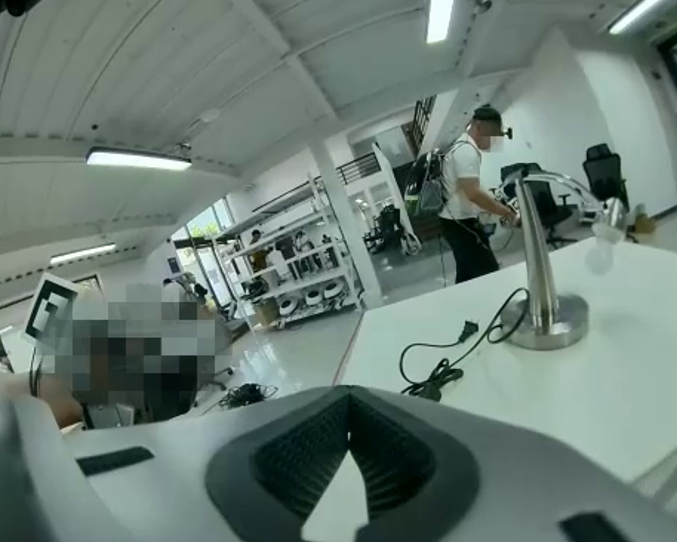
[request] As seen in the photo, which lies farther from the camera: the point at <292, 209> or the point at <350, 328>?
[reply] The point at <292, 209>.
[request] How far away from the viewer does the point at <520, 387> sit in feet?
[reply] 0.7 feet.
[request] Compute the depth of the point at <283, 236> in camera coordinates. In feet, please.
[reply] 11.1 feet.
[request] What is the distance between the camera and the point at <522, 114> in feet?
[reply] 8.5 feet.
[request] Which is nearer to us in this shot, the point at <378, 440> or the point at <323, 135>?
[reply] The point at <378, 440>.
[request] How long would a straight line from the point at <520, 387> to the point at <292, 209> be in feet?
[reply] 11.8 feet.
